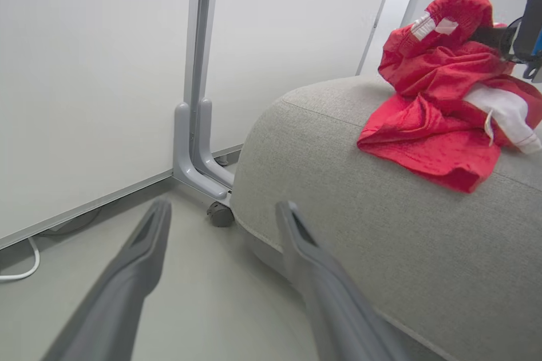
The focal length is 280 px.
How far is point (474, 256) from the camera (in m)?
0.274
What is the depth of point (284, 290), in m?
0.529
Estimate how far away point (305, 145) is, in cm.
36.8
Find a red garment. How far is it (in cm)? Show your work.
Location: (424, 133)
Edges: (392, 32), (493, 167)
Apparent span = sqrt((493 - 392)^2 + (167 - 32)^2) = 169 px
True span: about 18.7 cm
Depth = focal length * true span / apparent span = 280 * 18.7 / 169 = 31.0 cm
